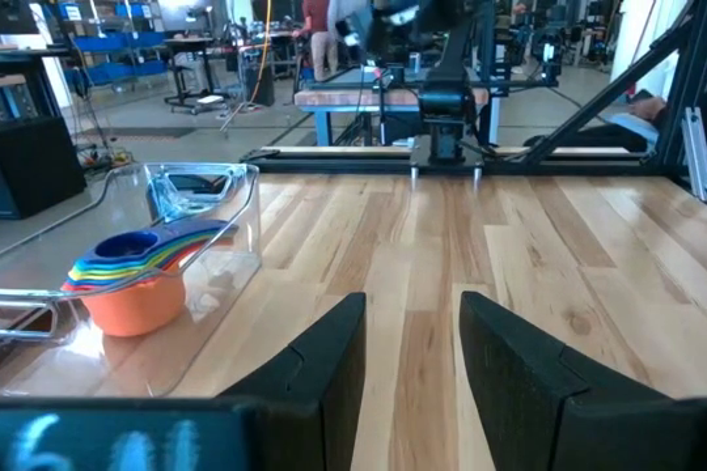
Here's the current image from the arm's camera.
Side offset from my fingertips to the basket @ 38,351?
[1] left 11.9 inches
[2] right 11.9 inches
[1] left 11.9 inches

Determine, in the wrist camera frame, whether the TCP must shift up or down to point straight at the basket @ 38,351.
[1] down
[2] up
[1] down

The orange cup: left or right of the hand?
[1] right
[2] left
[2] left

What's the distance from my viewpoint to the basket @ 38,351?
[1] 59.8 inches
[2] 14.1 inches
[3] 29.1 inches
[2] 14.1 inches

